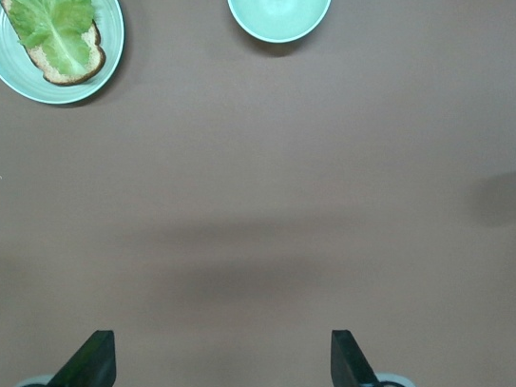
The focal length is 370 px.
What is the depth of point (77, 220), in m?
0.569
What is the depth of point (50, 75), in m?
0.512
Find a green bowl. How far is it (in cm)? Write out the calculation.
Location: (278, 3)
Edges: (229, 5), (329, 5)
Apparent span = 329 - 229 = 100 px
True span ≈ 13.0 cm
Depth = focal length · true span / apparent span = 370 · 13.0 / 100 = 48.1 cm
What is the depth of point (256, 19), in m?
0.503
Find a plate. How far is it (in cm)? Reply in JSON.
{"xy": [7, 55], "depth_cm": 51.7}
